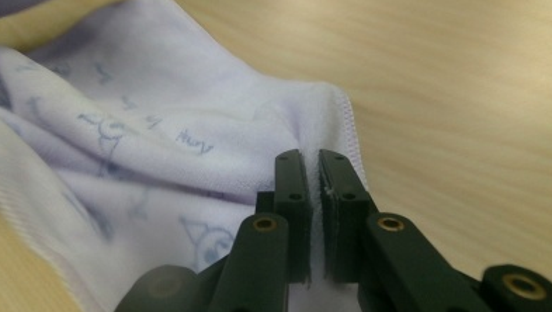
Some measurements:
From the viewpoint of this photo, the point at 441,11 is 22.9 cm away.
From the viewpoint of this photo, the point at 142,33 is 22.9 cm away.
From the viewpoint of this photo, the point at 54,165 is 17.5 cm away.
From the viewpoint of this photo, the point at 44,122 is 17.8 cm away.
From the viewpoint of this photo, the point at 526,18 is 21.5 cm away.
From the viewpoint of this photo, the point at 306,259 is 8.3 cm away.
